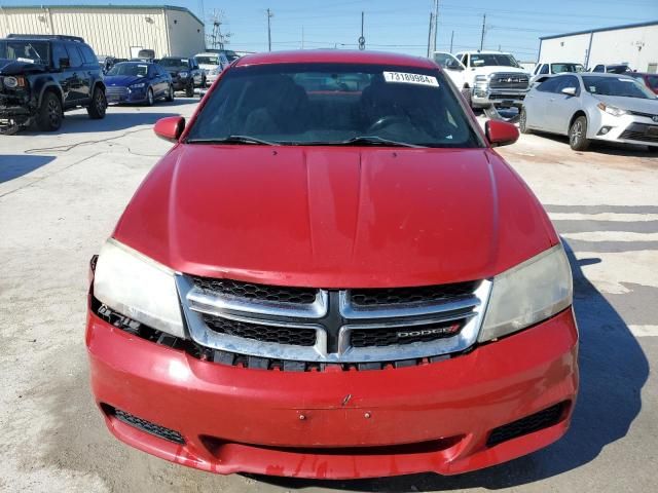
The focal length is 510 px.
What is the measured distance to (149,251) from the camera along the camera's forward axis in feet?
5.91

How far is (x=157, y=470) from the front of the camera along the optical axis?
82.4 inches

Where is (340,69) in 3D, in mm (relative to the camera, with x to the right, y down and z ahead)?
(74, -1106, 3197)

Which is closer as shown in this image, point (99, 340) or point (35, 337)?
point (99, 340)

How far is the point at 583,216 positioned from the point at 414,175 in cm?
462

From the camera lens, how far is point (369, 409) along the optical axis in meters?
1.56

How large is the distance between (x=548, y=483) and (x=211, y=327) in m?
1.48

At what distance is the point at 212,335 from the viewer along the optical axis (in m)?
1.68

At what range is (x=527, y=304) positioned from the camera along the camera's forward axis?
1.76m

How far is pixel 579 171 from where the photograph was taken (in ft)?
28.7

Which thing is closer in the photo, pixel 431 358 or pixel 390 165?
pixel 431 358

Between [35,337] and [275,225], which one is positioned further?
[35,337]

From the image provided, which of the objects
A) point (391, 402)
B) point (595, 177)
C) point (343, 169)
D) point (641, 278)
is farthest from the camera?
point (595, 177)

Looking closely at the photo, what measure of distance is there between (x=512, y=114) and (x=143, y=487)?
714 inches

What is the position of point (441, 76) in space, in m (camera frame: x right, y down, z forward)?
(0.73, -1.10, 3.32)

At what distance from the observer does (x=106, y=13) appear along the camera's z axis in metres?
51.2

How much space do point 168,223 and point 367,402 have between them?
0.97 metres

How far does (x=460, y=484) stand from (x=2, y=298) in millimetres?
3207

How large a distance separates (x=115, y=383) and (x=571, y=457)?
6.09 ft

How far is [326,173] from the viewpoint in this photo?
2.21 meters

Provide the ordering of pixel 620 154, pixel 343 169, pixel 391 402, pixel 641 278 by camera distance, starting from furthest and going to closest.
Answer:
pixel 620 154
pixel 641 278
pixel 343 169
pixel 391 402

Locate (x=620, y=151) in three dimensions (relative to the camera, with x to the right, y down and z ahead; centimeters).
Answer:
(614, -200, 1080)

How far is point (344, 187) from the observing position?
2.08 metres
